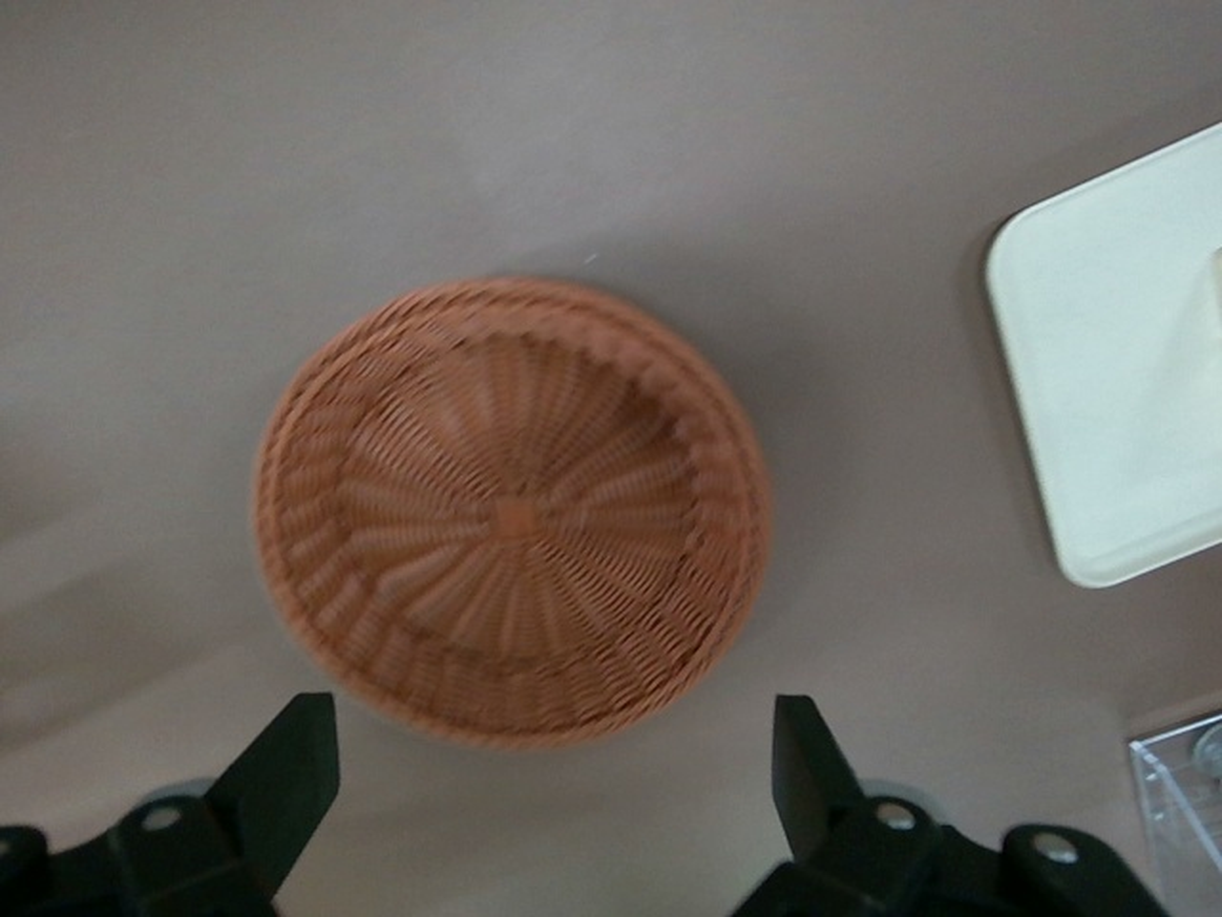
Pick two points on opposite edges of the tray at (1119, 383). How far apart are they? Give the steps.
Actual size ≈ 26.8 cm
Opposite edges: (1102, 176), (1102, 587)
Size in pixels = 587 - 176 = 411 px
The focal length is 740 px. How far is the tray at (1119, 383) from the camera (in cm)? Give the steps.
Distance from the camera = focal length × actual size / size in pixels = 740 × 26.8 / 411 = 48.3 cm
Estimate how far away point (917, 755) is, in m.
0.56
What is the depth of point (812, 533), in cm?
49.0
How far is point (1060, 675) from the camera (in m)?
0.54
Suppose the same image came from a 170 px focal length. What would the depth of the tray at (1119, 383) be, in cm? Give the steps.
Distance from the camera = focal length × actual size / size in pixels = 170 × 26.8 / 411 = 11.1 cm
